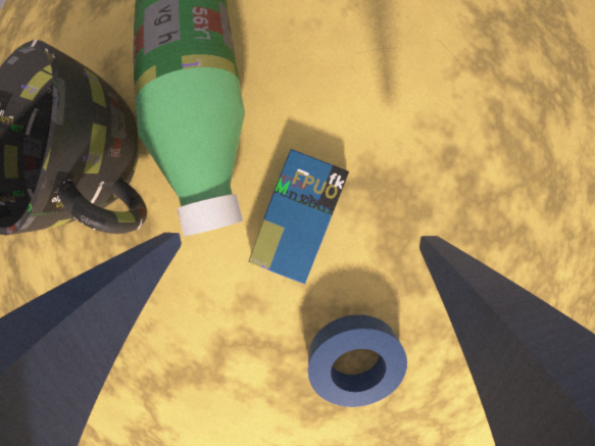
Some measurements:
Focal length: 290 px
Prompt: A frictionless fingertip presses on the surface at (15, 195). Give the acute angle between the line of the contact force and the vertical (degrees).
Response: 87

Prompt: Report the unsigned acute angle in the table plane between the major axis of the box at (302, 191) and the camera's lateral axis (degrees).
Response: 69

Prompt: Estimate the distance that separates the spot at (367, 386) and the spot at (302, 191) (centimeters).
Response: 12.2

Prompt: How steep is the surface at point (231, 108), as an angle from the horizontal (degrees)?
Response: 68

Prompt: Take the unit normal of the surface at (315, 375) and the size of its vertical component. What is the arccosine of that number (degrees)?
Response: 0

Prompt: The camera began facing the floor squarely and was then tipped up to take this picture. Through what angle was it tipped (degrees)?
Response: 7

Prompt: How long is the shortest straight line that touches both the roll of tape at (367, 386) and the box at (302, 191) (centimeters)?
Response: 3.1

